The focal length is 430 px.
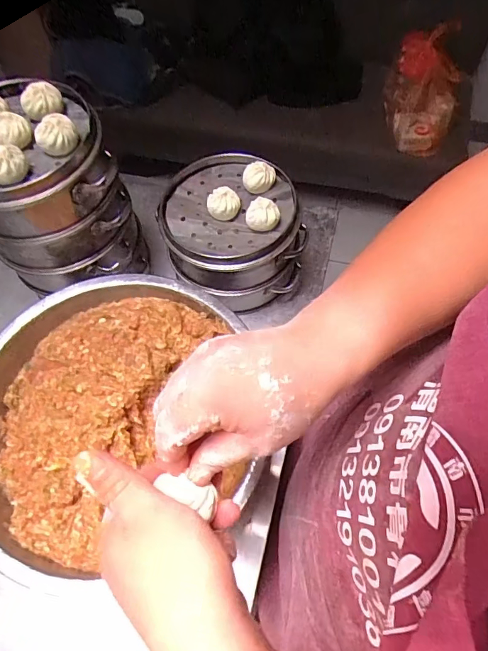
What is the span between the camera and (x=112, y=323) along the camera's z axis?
0.553 meters

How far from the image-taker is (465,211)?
0.302 m

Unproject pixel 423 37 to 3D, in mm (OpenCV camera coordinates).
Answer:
(580, -933, 1402)

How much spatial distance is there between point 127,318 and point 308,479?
0.974 ft

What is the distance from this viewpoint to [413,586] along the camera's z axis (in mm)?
189

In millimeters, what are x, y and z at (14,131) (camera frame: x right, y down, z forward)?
(-255, -215, 481)

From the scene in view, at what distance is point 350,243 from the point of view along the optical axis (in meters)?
1.732

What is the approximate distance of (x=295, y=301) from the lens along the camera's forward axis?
66.7 cm

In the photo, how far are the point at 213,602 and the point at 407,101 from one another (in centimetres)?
158.7

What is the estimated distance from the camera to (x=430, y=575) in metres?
0.186

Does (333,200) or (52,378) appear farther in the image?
(333,200)

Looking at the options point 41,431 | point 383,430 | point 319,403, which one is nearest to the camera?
point 319,403

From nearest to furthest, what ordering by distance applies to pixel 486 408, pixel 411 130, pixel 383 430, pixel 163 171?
pixel 486 408, pixel 383 430, pixel 411 130, pixel 163 171

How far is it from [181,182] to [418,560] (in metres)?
0.562

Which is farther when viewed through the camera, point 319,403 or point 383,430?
point 383,430

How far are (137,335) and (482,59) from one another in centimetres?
172.9

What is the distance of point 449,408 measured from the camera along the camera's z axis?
21.7cm

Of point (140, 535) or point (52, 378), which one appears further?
point (52, 378)

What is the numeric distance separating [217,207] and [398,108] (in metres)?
1.133

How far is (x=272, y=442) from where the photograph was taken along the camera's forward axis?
247 millimetres

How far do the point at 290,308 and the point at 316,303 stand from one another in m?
0.382

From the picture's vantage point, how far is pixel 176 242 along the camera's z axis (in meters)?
0.582

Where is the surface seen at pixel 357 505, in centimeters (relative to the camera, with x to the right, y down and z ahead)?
(8.0, 12.7, 30.5)
